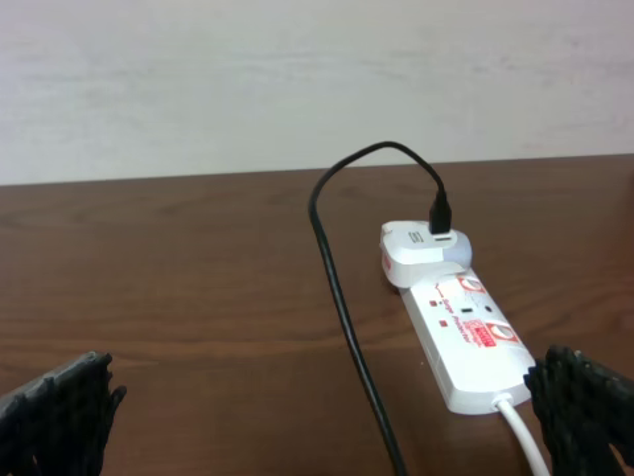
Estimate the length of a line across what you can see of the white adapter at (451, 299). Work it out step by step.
Physical size ≈ 15.3 cm
Edges: (415, 220), (499, 403)
Size in pixels = √((499 - 415)² + (403 - 220)²) = 201 px
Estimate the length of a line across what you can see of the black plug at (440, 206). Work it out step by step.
Physical size ≈ 3.4 cm
Edges: (440, 191), (440, 233)
Size in pixels = 233 - 191 = 42 px
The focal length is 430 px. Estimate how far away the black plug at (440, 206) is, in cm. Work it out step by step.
Depth = focal length × physical size / size in pixels = 430 × 3.4 / 42 = 34.8 cm
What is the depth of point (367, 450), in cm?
25.2
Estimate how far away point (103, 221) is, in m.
0.506
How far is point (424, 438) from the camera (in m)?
0.259
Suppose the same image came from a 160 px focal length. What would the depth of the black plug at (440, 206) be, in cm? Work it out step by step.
Depth = focal length × physical size / size in pixels = 160 × 3.4 / 42 = 13.0 cm
